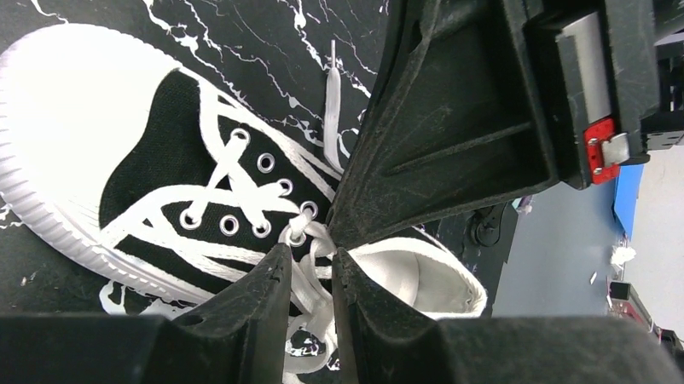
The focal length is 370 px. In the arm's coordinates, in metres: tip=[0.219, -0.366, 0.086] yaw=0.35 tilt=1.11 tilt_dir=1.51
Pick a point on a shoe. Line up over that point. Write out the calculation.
Shoe: at (147, 176)
Spot straight below the gripper: (301, 251)
Offset right in the picture ~ -0.054 m
Offset up in the picture ~ 0.029 m
Picture right, in the arm's axes = (cos(yaw), sin(yaw)) = (cos(0.35), sin(0.35)) = (0.939, 0.343)
Picture up, in the arm's axes = (-sin(yaw), cos(yaw)) = (-0.343, 0.939)
Move = offset right * picture right + offset up * picture up = -0.054 * (0.939, 0.343) + 0.029 * (-0.343, 0.939) = (-0.061, 0.009) m
Target = tip + move = (0.219, -0.366) + (-0.061, 0.009) = (0.158, -0.357) m
Length of the move = sqrt((-0.061)**2 + 0.009**2) = 0.062 m
Already lined up (within 0.02 m)? 0.062 >= 0.02, so no
